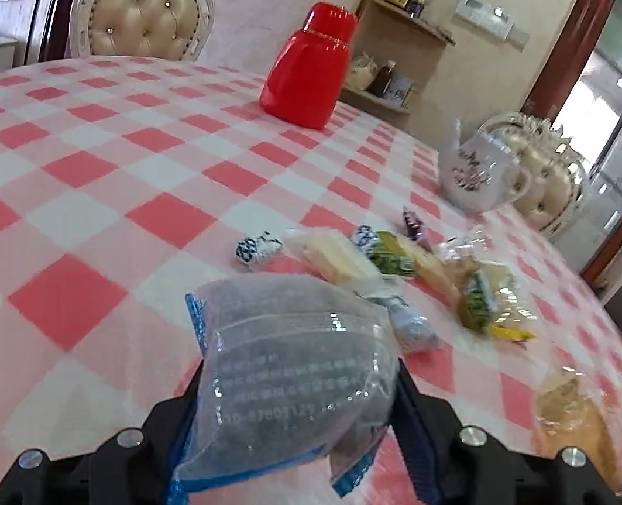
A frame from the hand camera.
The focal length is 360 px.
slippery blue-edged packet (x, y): x=294, y=380
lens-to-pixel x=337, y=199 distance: 41.8 cm
